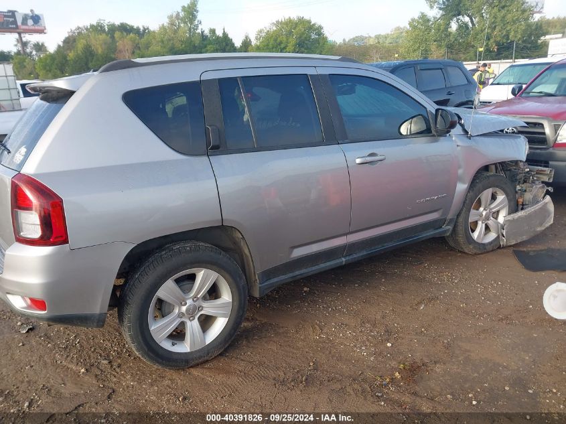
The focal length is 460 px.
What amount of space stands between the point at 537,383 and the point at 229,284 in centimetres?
196

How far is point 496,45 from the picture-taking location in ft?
177

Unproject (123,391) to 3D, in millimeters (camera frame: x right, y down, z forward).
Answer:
(-967, 1089, 2764)

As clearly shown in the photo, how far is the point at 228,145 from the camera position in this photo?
9.62ft

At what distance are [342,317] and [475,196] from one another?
182 centimetres

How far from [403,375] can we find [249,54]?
240cm

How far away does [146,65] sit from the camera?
2.82m

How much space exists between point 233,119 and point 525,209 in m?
3.17

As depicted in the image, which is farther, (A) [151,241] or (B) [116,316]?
(B) [116,316]

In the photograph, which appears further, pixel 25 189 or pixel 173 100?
pixel 173 100

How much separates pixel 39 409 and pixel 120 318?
2.23 feet

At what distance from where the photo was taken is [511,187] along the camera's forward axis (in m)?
4.58

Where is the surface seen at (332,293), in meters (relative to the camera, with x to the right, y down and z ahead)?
(0.43, 0.70, 3.93)

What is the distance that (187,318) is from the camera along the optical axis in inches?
114

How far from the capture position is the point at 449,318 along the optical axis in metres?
3.46

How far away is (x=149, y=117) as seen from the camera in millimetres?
2715

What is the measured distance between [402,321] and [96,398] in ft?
7.08

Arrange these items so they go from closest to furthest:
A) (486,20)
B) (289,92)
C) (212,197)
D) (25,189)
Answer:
(25,189) < (212,197) < (289,92) < (486,20)

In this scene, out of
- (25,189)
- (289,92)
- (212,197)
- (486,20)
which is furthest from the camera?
(486,20)

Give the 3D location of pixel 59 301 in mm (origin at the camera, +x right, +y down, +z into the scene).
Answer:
(-1220, 490, 2484)

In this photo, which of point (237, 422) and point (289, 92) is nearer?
point (237, 422)

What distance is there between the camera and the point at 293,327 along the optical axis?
344 cm

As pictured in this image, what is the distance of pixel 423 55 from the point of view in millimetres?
56250
